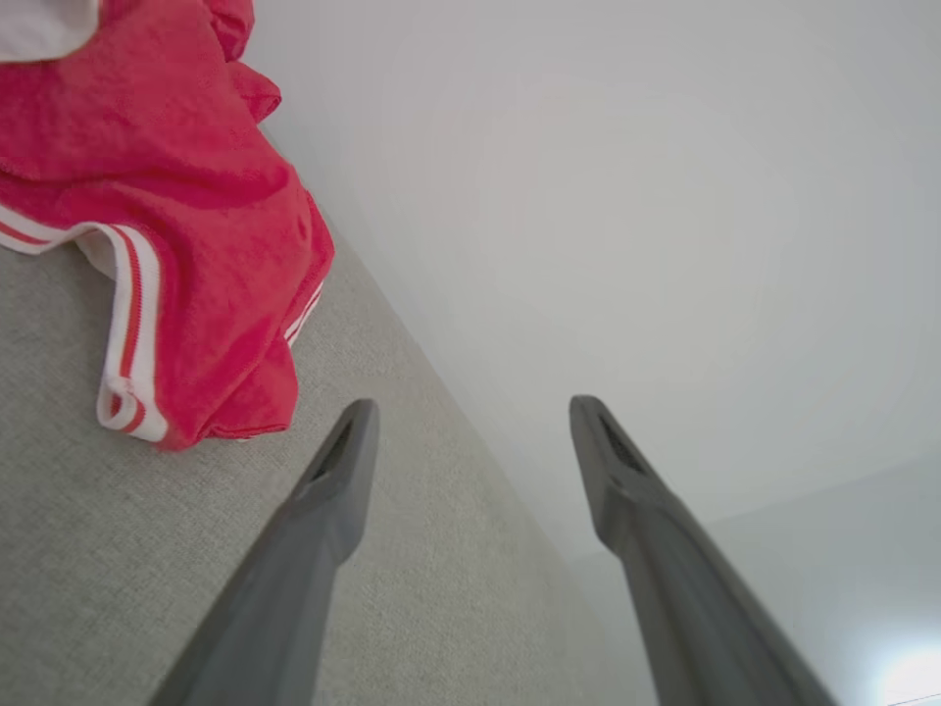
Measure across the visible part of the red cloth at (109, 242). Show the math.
True size: about 14.4 cm
Endpoints: (48, 62), (179, 447)
Size in the image = sqrt((179 - 48)^2 + (447 - 62)^2) = 407 px
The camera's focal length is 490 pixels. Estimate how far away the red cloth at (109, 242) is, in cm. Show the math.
Distance = focal length * true size / size in the image = 490 * 14.4 / 407 = 17.3 cm
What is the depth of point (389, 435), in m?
0.324
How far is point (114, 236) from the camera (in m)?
0.158
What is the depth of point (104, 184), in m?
0.176
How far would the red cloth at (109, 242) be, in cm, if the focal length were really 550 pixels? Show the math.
Distance = focal length * true size / size in the image = 550 * 14.4 / 407 = 19.5 cm
